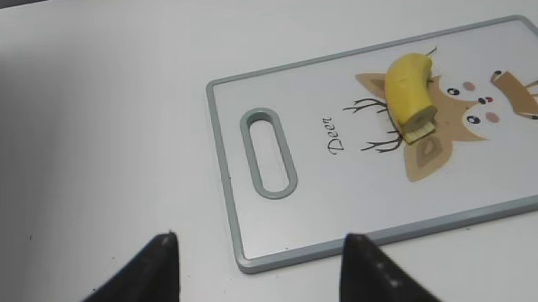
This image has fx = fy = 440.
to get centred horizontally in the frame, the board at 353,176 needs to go left.
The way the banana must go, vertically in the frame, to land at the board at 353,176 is down.
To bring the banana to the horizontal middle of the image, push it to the left.
